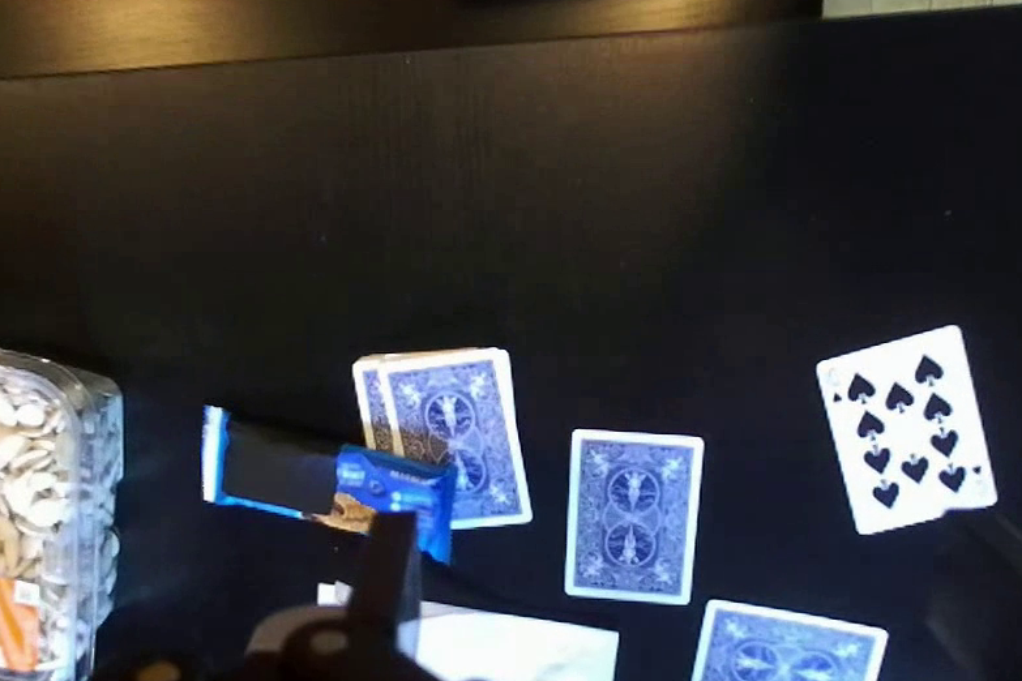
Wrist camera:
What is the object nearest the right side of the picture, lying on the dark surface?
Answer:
It is a face-up playing card showing black spades.
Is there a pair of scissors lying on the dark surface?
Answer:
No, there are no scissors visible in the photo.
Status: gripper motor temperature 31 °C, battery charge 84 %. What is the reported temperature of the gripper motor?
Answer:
31 °C
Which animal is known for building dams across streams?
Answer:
The beaver
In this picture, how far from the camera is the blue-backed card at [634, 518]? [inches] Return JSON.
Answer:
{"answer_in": 19.0}
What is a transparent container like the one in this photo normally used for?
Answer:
Storing food or small items
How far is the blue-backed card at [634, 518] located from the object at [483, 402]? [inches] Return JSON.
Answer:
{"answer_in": 3.8}
